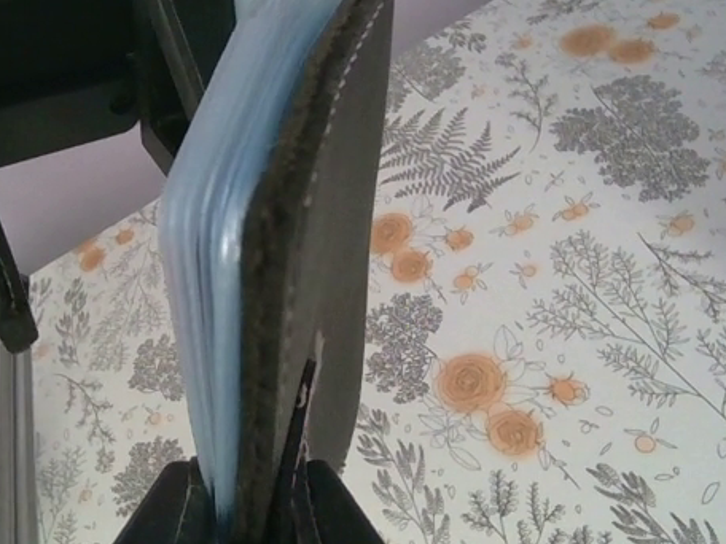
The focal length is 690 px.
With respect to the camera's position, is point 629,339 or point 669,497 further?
point 629,339

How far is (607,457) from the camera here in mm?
385

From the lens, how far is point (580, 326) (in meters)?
0.437

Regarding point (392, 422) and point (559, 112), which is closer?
point (392, 422)

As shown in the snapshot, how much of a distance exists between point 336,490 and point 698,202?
442 millimetres

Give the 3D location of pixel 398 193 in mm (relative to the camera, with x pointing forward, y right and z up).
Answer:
(558, 26, 63)

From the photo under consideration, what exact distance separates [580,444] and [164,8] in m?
0.338

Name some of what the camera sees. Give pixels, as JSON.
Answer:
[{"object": "black card holder", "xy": [314, 185]}]

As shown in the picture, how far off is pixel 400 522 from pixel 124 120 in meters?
0.295

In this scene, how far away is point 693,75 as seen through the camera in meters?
0.531

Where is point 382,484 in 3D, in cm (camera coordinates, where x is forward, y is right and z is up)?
(41.2, 1.0, -12.4)

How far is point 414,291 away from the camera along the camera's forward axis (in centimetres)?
49.1

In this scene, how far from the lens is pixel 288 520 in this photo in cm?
7.9

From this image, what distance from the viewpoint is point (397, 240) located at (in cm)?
52.7

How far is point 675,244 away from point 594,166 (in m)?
0.086

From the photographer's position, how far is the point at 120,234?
0.653 m

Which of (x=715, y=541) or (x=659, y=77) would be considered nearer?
(x=715, y=541)

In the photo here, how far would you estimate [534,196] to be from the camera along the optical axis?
0.510m
